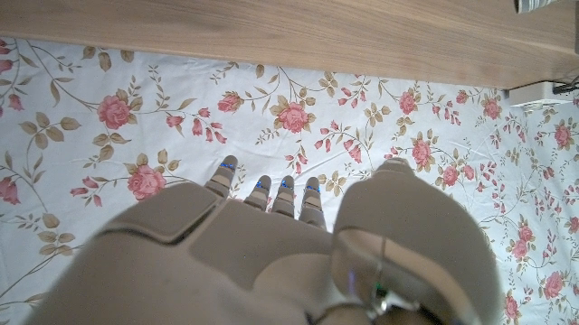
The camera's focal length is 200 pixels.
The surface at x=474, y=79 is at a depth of 508 millimetres.
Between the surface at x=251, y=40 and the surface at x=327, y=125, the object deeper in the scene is the surface at x=327, y=125.
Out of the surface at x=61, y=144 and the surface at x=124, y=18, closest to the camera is the surface at x=124, y=18.
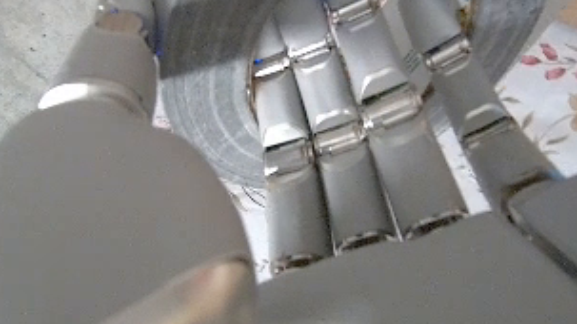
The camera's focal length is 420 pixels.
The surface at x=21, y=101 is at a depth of 874 millimetres.
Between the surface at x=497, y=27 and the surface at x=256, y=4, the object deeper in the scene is the surface at x=497, y=27.
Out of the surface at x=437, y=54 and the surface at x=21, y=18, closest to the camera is the surface at x=437, y=54.
